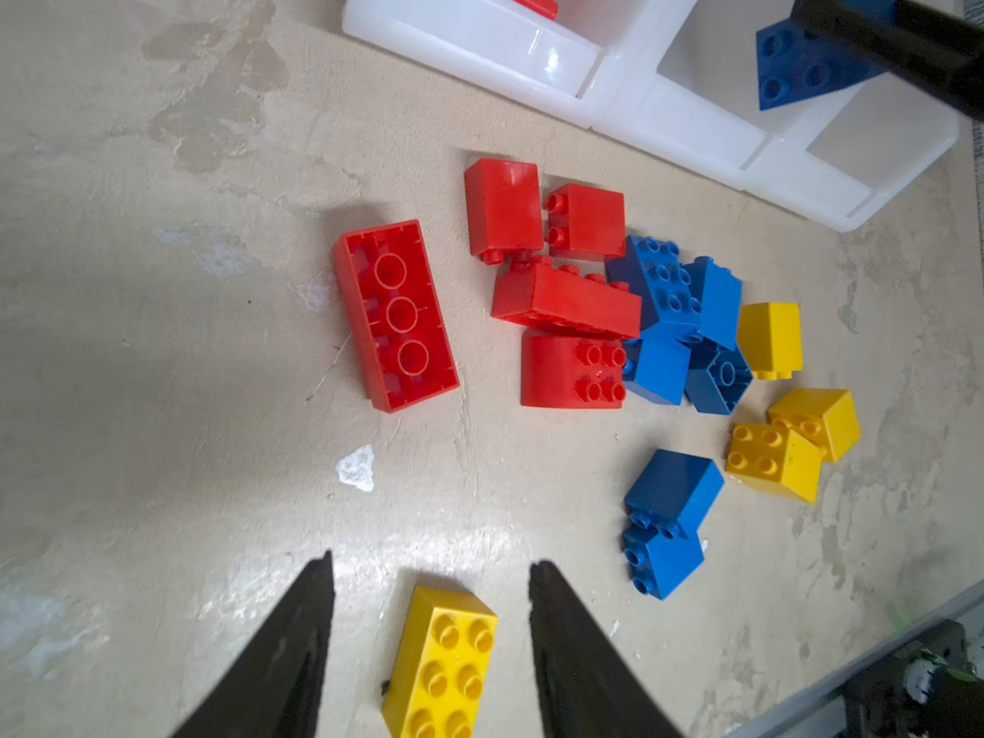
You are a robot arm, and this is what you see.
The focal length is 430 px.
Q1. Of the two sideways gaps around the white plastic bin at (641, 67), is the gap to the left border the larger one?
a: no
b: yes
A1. b

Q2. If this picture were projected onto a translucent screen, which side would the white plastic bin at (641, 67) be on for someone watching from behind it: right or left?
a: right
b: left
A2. b

